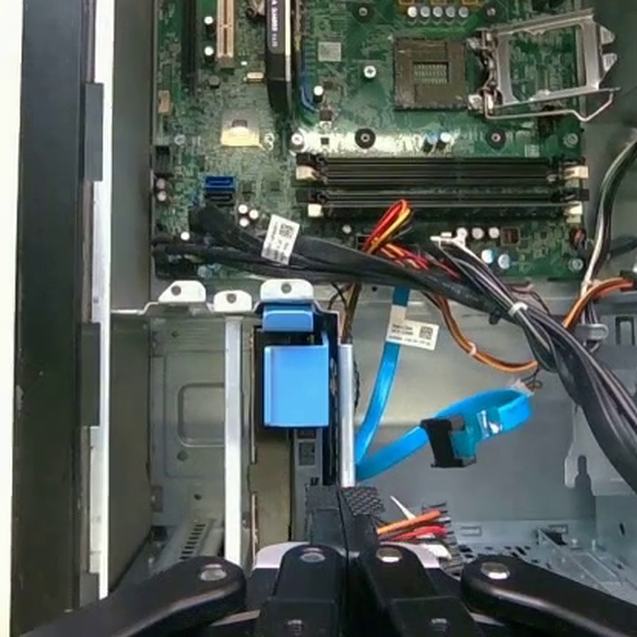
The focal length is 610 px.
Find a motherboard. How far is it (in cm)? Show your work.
Pixel: (359, 59)
Edges: (157, 81), (592, 93)
Span in pixels = sqrt((592 - 157)**2 + (93 - 81)**2) = 435 px
Physical span ~ 24.1 cm
Distance from the camera = focal length * physical span / span in pixels = 610 * 24.1 / 435 = 33.8 cm
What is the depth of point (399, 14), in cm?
35.5
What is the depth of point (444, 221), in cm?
34.2
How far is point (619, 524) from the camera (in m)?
0.318
